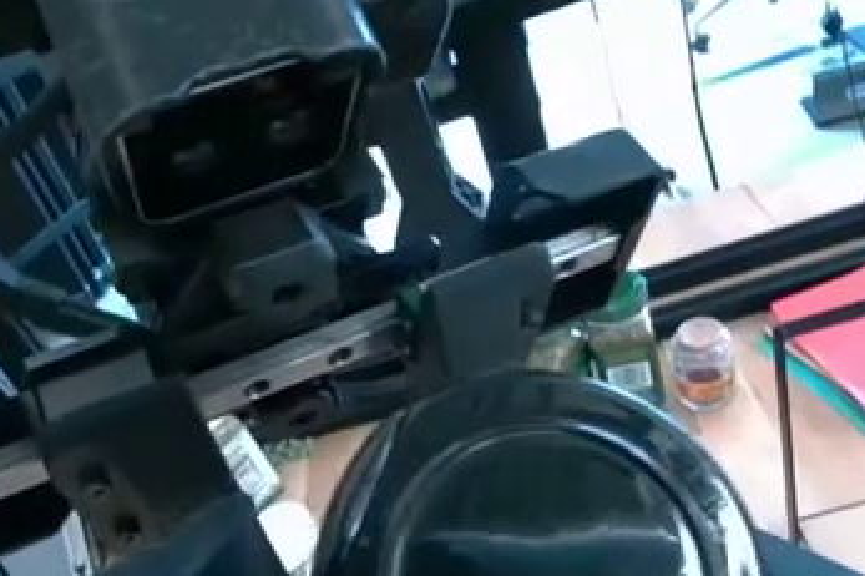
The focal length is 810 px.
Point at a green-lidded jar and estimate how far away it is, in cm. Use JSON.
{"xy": [621, 335], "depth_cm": 54.9}
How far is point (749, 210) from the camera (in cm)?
72.0
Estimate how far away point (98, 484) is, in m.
0.149
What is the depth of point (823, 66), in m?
2.273
